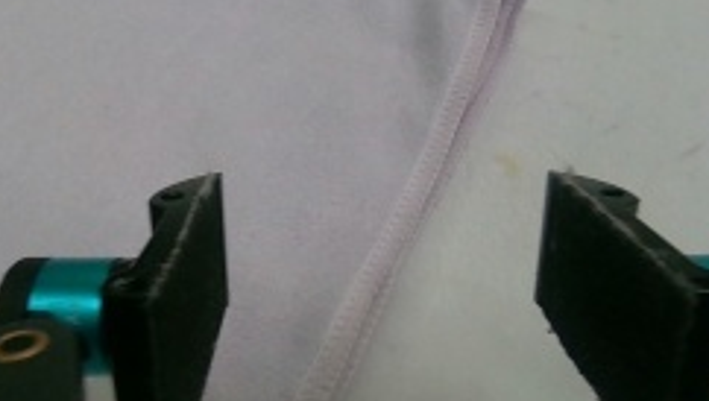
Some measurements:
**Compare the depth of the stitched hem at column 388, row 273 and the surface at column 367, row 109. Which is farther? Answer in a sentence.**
It would be the surface at column 367, row 109.

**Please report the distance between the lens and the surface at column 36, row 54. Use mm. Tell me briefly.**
Roughly 245 mm.

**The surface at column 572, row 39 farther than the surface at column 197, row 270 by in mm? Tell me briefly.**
About 146 mm further away.

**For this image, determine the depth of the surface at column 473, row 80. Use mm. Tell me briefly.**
Maybe 219 mm.

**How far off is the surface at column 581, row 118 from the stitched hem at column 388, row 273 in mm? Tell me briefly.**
Looks like 85 mm.

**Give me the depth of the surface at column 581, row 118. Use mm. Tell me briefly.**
Depth: 206 mm.

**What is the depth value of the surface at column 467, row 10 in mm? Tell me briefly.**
Maybe 232 mm.

